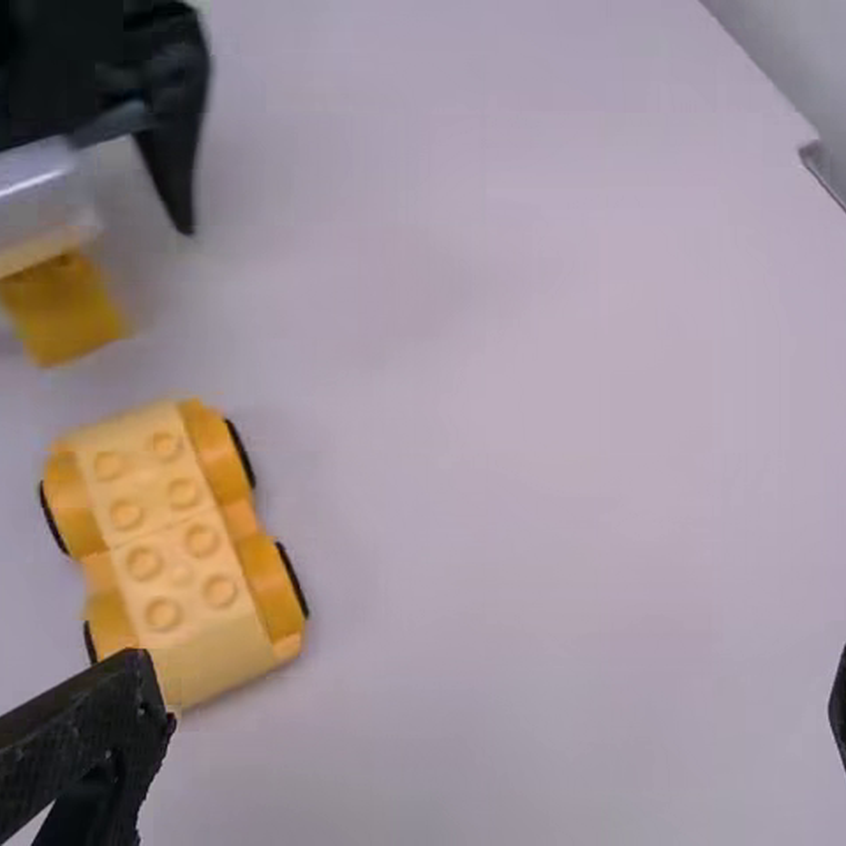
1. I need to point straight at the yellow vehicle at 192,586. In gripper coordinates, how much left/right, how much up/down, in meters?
0.087 m to the left and 0.052 m down
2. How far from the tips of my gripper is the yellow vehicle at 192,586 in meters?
0.133 m
